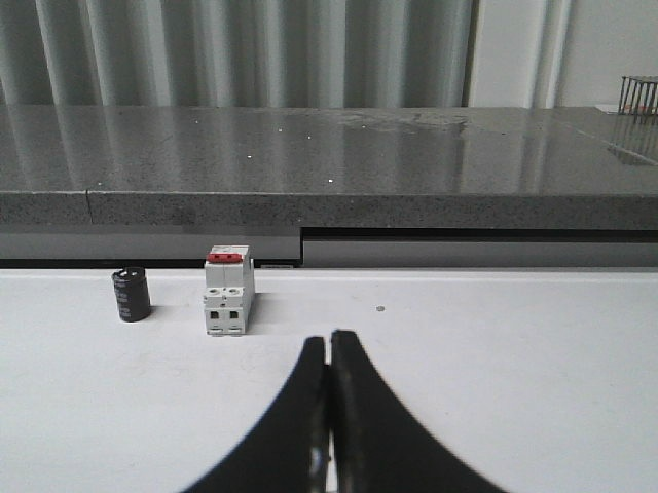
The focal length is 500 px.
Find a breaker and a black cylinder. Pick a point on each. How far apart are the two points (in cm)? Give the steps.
Breaker: at (229, 264), depth ≈ 45.8 cm
Black cylinder: at (131, 288), depth ≈ 47.6 cm
Gap across the image ≈ 9.8 cm
Depth gap = 47.6 − 45.8 = 1.8 cm
Distance = √(gap across the image² + depth gap²) = √(9.8² + 1.8²) = 10.0 cm
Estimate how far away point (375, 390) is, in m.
0.086
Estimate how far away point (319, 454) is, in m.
0.069
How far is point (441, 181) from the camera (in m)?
0.587
